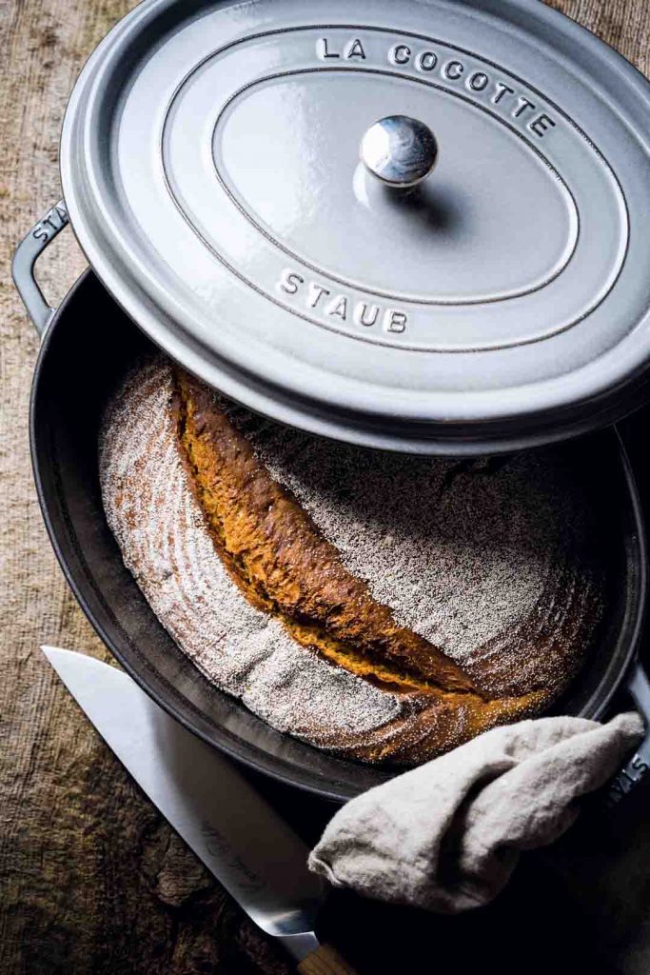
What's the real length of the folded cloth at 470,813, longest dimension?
I'd guess 172 mm.

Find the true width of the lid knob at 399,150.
Just about 34 mm.

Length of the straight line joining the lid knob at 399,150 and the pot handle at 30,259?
234 mm

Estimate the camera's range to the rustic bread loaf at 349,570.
748 mm or so.

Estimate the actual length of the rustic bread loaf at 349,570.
around 274 mm

